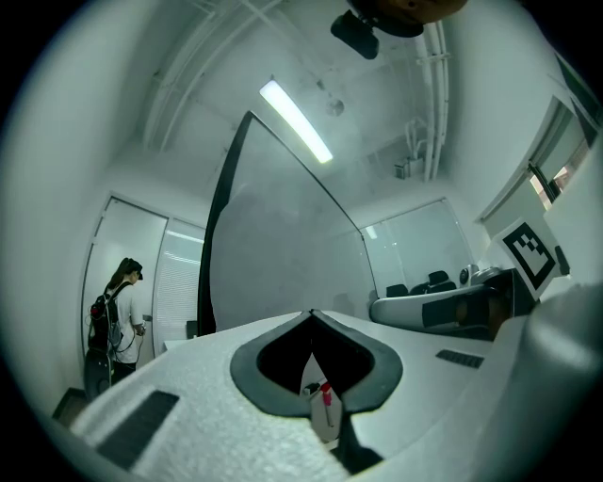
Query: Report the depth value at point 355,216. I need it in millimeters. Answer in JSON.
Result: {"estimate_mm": 2784}
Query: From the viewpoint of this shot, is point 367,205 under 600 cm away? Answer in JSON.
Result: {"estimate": true}
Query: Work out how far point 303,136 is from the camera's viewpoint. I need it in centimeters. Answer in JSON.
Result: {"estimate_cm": 143.9}
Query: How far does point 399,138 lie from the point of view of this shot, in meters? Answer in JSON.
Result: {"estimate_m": 2.117}
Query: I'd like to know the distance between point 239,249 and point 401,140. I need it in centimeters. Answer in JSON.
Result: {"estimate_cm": 347.4}
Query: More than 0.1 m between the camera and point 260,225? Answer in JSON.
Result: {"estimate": true}
